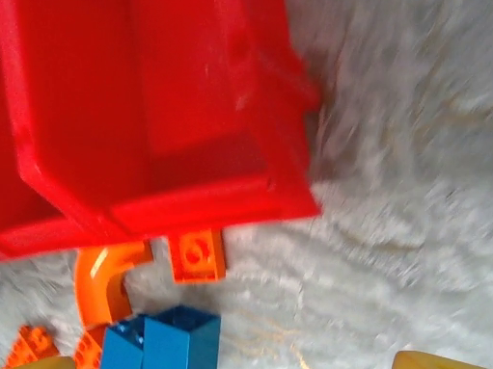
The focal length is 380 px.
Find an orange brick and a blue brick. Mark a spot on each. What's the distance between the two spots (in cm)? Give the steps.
Orange brick: at (196, 251), depth ≈ 21.7 cm
Blue brick: at (181, 345), depth ≈ 20.1 cm
Gap in the image plane ≈ 5.0 cm
Depth gap = 21.7 - 20.1 = 1.6 cm
Distance = √(gap in the image plane² + depth gap²) = √(5.0² + 1.6²) = 5.2 cm
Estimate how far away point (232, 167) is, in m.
0.210
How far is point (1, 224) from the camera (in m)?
0.266
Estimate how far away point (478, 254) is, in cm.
15.6
